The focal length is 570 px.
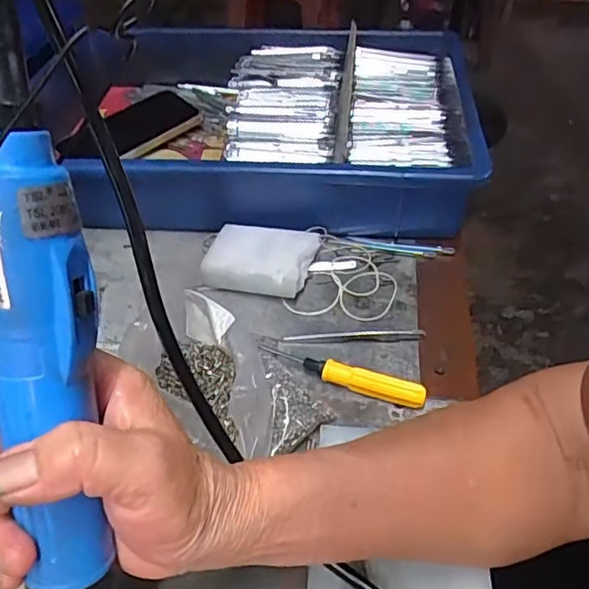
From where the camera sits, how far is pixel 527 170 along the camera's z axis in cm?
132.5

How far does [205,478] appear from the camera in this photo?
21.9cm

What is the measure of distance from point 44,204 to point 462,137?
16.22 inches

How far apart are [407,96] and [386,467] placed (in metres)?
0.409

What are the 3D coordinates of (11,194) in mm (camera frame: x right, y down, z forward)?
(-81, -29, 163)

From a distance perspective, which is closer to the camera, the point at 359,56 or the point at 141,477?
the point at 141,477

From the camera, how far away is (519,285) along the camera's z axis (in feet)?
4.129

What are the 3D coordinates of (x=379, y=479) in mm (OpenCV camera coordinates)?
(38, 82, 252)

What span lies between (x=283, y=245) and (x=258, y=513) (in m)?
0.255

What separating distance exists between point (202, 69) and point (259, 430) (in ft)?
1.470

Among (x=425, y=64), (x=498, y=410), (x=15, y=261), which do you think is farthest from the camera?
(x=425, y=64)

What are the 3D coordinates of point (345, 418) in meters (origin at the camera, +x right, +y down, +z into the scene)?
(0.033, 0.080, 0.365)

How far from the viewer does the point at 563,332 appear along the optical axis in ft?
3.882

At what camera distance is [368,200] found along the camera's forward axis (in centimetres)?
45.2

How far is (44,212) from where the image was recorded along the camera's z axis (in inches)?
6.66

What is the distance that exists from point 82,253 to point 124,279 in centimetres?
28.6

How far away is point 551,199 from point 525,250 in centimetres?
13.5

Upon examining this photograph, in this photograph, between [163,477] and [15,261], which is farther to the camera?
[163,477]

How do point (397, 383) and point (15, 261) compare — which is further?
point (397, 383)

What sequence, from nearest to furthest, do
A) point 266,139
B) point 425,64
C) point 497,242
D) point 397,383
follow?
point 397,383, point 266,139, point 425,64, point 497,242

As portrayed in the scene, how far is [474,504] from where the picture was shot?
0.263 metres

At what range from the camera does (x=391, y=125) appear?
50.9 centimetres

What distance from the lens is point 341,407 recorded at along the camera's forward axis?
0.377 meters
